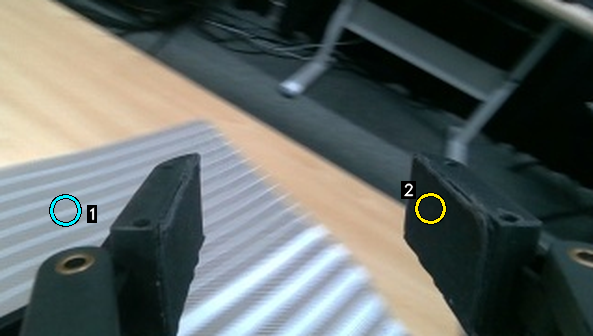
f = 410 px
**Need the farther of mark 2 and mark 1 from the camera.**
Mark 1

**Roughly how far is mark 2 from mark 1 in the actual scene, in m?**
0.256m

